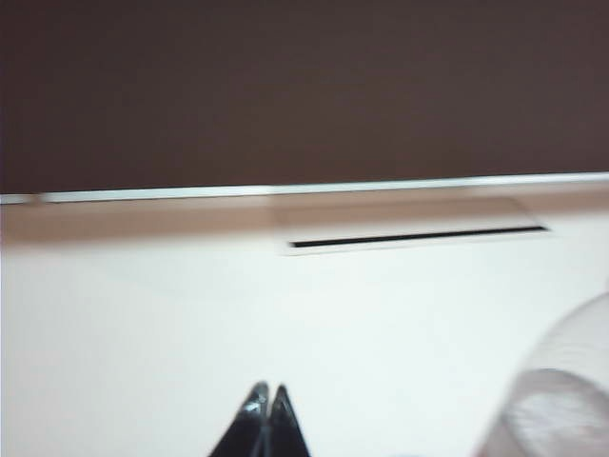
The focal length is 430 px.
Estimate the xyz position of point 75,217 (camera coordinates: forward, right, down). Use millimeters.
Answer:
(558, -304, -16)

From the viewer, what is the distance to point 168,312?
0.429 metres

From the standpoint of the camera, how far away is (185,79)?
20.05 inches

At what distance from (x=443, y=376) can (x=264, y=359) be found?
0.162 m

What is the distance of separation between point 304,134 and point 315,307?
0.253 m

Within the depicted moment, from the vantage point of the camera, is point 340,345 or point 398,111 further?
point 398,111

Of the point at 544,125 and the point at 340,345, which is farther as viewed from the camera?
the point at 544,125

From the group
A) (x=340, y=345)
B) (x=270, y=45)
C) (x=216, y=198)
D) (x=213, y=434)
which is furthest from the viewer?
(x=216, y=198)

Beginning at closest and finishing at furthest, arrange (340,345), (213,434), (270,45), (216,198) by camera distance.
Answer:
(213,434) < (340,345) < (270,45) < (216,198)

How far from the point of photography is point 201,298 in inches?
17.70

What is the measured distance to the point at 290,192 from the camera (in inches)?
25.88

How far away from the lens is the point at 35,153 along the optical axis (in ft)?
1.728

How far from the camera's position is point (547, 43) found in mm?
581

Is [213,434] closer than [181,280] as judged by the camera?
Yes

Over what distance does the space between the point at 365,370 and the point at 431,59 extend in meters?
0.401

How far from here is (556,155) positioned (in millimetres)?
713

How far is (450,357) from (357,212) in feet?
0.882

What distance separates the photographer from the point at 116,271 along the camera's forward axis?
0.476 m

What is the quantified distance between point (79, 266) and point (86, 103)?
0.188 metres

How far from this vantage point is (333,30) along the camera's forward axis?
510 mm

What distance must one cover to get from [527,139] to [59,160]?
26.27 inches

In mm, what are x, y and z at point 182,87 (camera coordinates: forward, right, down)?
(514, -155, -169)

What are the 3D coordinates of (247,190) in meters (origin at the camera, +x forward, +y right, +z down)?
(0.631, -0.095, -0.057)
